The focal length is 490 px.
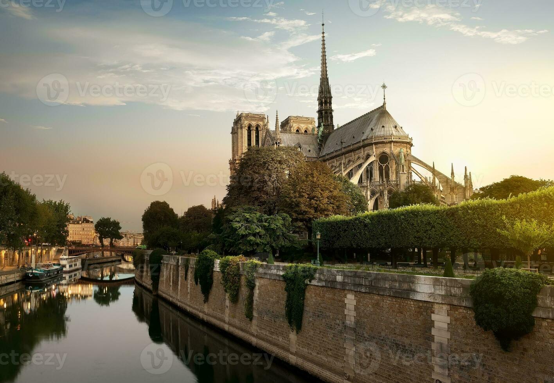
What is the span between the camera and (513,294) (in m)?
11.1

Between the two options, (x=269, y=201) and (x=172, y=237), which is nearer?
(x=269, y=201)

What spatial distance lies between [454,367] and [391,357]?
2.54 metres

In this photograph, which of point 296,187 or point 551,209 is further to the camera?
point 296,187

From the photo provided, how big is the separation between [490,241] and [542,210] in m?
3.18

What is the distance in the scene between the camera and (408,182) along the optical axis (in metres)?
69.1

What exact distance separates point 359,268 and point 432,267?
18.8 feet

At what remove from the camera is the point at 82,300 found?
4653 centimetres

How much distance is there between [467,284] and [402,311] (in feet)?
8.69

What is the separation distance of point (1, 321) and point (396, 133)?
62.7 m

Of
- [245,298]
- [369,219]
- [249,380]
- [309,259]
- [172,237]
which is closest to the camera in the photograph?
[249,380]

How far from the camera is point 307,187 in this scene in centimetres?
4072

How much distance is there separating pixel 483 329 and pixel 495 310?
3.09ft

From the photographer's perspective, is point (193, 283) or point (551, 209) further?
point (193, 283)

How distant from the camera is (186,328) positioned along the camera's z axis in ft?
103

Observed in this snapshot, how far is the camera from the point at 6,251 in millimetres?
69750

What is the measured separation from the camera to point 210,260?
3150 centimetres

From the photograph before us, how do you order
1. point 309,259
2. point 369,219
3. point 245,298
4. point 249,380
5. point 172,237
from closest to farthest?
point 249,380
point 245,298
point 369,219
point 309,259
point 172,237

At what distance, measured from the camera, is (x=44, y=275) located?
59.8m

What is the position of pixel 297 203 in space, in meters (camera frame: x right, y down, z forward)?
(1.69, 0.95, 40.25)

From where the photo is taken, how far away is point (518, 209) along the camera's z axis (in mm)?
24016

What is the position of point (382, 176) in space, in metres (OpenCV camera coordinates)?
(16.82, -2.39, 77.94)

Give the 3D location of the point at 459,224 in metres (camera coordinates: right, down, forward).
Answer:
(9.92, 1.77, 26.58)
